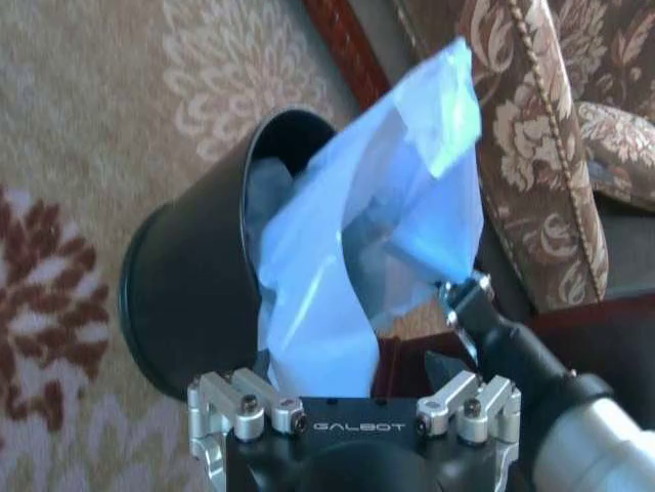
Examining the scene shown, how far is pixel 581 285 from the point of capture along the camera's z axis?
902mm

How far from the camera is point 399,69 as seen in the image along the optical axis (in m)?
0.750

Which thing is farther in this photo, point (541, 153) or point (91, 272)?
point (541, 153)

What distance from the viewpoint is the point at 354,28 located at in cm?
71.8

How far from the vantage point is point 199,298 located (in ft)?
1.066

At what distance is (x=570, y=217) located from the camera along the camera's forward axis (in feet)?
2.598

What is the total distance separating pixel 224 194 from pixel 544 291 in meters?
0.934

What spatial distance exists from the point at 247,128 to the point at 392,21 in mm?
345

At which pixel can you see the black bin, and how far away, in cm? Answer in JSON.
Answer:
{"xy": [189, 297], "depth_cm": 33.3}

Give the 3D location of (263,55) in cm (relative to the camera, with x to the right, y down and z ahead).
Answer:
(-14.4, -30.1, 69.2)

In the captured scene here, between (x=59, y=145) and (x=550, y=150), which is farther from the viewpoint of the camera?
(x=550, y=150)

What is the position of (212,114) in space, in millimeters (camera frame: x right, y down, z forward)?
(-208, -174, 574)

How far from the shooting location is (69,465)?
1.146 ft

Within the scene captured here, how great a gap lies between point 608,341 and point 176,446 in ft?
2.120

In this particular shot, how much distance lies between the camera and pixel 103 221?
0.420 m

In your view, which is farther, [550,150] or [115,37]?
[550,150]

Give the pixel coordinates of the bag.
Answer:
(379, 236)

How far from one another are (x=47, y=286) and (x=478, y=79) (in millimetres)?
709

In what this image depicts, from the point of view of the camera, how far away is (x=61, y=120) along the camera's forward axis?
0.406 metres
